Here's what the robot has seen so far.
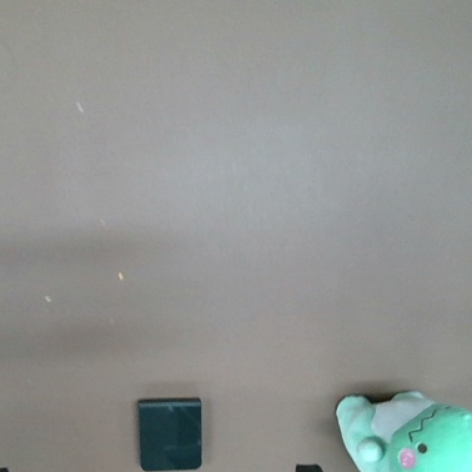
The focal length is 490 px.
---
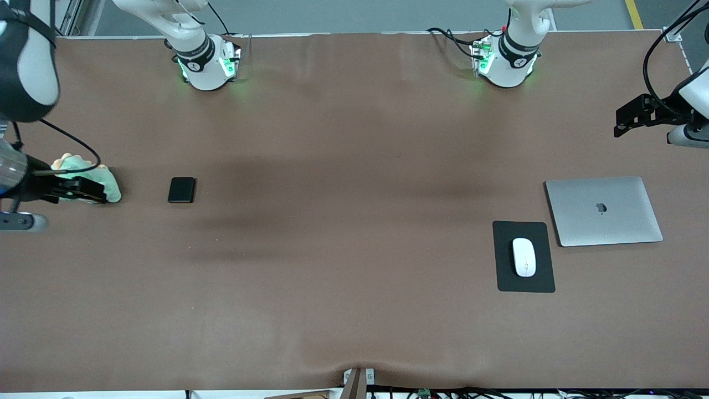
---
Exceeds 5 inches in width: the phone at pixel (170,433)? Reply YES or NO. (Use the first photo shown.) NO.
